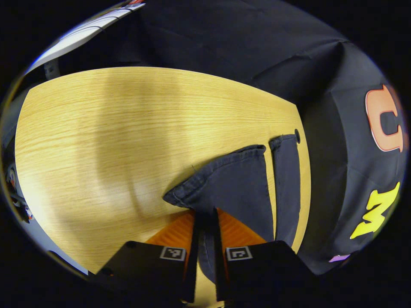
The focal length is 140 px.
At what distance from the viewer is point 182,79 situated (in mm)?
154

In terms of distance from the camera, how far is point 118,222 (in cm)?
9.2

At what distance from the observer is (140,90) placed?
12.1 centimetres

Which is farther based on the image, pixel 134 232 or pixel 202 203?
pixel 202 203

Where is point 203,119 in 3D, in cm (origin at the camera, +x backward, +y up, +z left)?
(-16.4, 4.8, 0.2)

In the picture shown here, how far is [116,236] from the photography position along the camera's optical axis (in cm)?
8.7

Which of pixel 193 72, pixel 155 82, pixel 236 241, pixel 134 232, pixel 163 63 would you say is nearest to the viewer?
pixel 236 241

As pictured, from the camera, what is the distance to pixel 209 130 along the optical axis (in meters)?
0.17

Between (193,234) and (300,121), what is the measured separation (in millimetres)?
595

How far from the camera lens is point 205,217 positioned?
0.13m

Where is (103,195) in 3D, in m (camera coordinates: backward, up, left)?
(-0.090, -0.041, 0.090)

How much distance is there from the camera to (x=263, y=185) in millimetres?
207

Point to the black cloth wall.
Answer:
(342, 171)

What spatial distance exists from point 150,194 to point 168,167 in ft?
0.12

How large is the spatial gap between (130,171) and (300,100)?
2.122 feet

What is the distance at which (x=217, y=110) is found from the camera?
0.18 m

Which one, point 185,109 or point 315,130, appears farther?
point 315,130

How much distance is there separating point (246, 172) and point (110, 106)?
0.19 meters

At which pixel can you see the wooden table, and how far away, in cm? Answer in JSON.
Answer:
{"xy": [107, 141], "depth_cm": 9.9}
